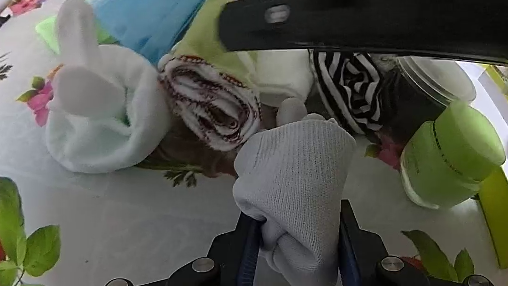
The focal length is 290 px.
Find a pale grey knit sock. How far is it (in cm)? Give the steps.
Pixel: (295, 187)
Opposite edges: (233, 187), (340, 203)
Size in pixels = sqrt((340 - 233)^2 + (203 - 187)^2) = 108 px
True size: about 3.9 cm
Depth = focal length * true size / size in pixels = 290 * 3.9 / 108 = 10.5 cm
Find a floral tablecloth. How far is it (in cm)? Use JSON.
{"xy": [115, 214], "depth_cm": 11.6}
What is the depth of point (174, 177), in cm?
13.9
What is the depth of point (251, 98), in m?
0.116
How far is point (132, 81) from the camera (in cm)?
10.6
